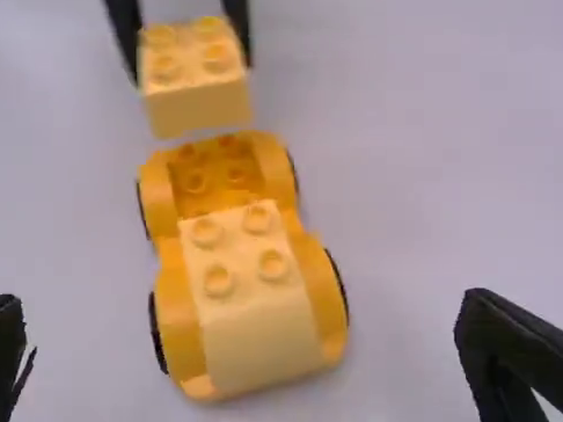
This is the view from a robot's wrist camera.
The held block measures 32 millimetres across.
The distance between the lens and the held block is 140 millimetres.
